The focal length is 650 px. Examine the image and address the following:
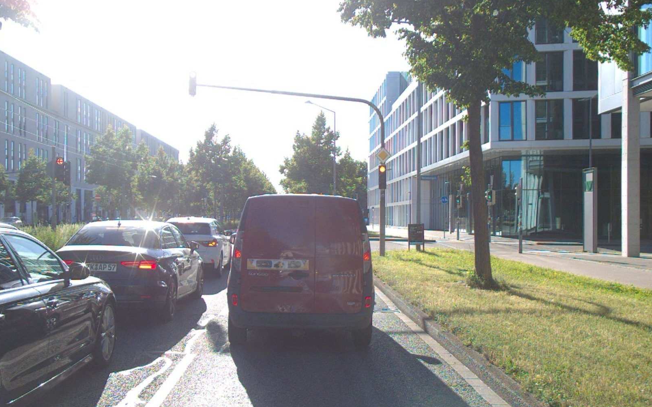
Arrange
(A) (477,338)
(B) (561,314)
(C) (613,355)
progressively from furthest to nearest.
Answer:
(B) (561,314) → (A) (477,338) → (C) (613,355)

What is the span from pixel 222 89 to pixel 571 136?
33.6 m

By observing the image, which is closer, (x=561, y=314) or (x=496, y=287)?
(x=561, y=314)

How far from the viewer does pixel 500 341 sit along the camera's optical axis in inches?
293

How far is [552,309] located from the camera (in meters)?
10.4

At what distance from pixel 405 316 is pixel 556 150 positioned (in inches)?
1730

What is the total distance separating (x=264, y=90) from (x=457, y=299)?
1422cm

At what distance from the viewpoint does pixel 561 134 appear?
49.2 metres

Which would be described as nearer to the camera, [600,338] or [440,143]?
[600,338]

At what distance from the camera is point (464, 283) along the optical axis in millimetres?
13726

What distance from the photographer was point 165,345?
772cm

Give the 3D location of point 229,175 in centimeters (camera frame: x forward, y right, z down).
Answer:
(6850, -1009, -284)

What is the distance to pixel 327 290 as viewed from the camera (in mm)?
7437

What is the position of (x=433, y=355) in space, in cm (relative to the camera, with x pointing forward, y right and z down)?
(760, 125, 169)

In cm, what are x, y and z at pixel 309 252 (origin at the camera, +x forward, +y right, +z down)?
(744, -19, 53)

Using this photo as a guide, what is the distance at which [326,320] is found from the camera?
24.2 ft

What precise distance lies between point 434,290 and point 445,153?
54527 millimetres

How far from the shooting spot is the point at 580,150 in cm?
5031

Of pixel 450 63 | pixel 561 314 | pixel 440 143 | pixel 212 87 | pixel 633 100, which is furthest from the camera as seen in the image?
pixel 440 143

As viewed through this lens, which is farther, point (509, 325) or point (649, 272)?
point (649, 272)

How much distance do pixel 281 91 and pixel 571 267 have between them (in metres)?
11.8

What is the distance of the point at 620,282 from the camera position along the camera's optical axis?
17219 mm

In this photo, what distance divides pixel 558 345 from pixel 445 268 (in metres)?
11.1
